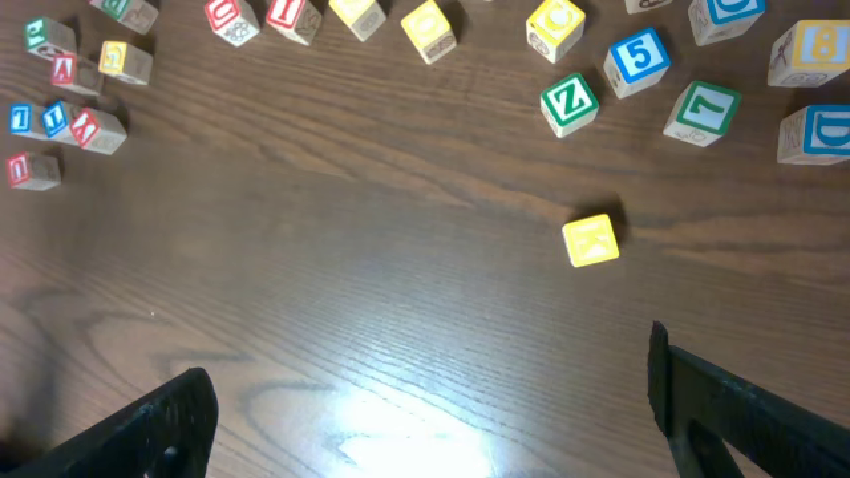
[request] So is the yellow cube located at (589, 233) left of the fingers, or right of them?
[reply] Right
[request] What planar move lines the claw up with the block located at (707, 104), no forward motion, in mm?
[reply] Right: 183 mm / up: 35 mm
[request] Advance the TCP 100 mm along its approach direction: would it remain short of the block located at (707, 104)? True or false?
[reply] True
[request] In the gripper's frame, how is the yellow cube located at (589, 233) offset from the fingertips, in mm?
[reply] Right: 113 mm / down: 48 mm / forward: 196 mm
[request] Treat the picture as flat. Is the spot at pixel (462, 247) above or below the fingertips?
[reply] Above
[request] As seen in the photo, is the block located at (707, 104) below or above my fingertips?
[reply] Above
